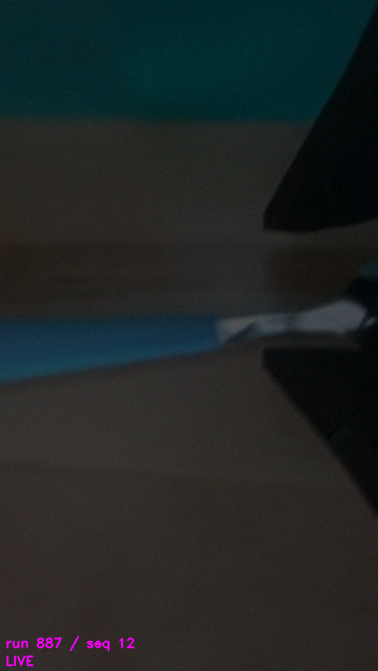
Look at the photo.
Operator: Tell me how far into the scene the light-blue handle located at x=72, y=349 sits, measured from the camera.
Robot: approx. 11.5cm
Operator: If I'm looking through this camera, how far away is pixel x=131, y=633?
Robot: approx. 10.8cm
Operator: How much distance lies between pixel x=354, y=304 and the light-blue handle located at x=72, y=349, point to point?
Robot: approx. 6.4cm
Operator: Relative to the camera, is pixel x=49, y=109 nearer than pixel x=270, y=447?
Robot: no
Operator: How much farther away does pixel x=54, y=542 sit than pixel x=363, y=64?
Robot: approx. 5.1cm
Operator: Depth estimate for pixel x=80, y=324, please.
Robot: approx. 11.8cm
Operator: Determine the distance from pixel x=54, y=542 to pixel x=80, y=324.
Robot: approx. 5.1cm
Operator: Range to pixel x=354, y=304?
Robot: approx. 10.6cm
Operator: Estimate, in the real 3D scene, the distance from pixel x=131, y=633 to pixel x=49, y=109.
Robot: approx. 13.4cm
